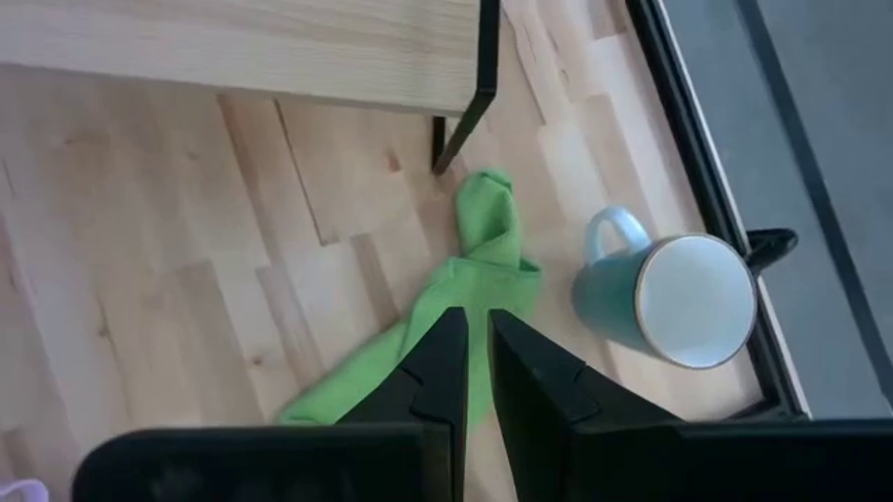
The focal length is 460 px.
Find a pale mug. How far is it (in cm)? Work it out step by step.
Location: (670, 296)
Edge pixels: (646, 355), (683, 236)
Size in pixels = √((683 − 646)² + (355 − 236)²) = 125 px
True size ≈ 8.6 cm
Distance = focal length × true size / size in pixels = 460 × 8.6 / 125 = 31.6 cm
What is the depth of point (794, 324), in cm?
145.3
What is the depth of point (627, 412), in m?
0.06
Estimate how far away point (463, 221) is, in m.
0.40
